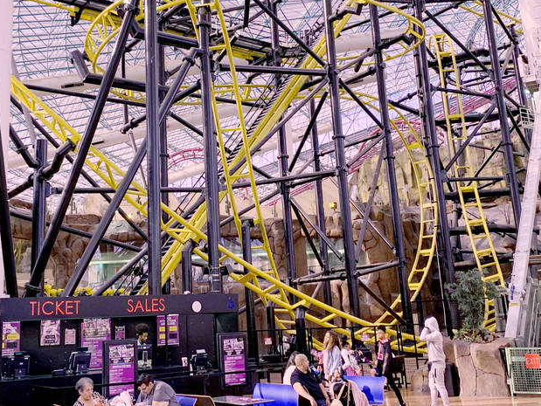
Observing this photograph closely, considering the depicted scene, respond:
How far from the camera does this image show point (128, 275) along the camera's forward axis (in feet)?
58.2

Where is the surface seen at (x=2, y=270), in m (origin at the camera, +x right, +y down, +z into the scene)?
(-5.39, 1.36, 13.38)

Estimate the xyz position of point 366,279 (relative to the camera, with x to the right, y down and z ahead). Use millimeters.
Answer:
(4112, 3289, 30155)

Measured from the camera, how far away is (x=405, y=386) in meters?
16.8

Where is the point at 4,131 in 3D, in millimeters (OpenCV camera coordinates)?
(-5597, -1499, 13838)

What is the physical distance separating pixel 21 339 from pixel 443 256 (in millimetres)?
13957

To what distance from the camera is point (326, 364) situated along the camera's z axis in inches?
394

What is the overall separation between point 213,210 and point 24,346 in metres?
5.14

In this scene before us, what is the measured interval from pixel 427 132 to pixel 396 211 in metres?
5.22

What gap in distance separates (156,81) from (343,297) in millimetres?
18383

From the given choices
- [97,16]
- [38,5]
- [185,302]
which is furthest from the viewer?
[38,5]

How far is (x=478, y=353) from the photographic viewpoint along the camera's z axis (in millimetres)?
14284

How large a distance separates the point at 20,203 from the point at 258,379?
61.2ft

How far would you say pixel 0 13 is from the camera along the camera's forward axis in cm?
1394

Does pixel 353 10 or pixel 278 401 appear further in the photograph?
pixel 353 10

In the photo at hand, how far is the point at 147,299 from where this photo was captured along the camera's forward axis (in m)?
11.0

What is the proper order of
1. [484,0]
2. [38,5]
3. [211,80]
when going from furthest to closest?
[38,5] > [484,0] > [211,80]

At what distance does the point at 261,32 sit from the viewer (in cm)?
2376

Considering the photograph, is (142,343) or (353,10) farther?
(353,10)

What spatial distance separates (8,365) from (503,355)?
967cm

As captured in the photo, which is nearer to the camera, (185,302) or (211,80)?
(185,302)

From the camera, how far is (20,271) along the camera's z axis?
3021cm

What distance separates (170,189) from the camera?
15.0 m
